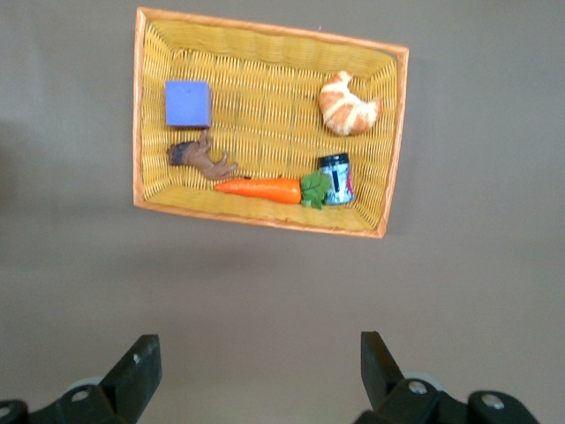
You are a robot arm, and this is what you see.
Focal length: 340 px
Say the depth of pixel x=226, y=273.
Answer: Around 59.7 centimetres
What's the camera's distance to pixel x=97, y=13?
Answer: Around 53.2 centimetres
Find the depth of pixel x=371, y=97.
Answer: Around 54.4 centimetres
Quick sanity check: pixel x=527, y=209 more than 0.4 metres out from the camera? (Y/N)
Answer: Y
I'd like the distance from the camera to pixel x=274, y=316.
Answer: Around 61.0 centimetres
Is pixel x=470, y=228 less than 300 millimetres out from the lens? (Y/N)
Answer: N
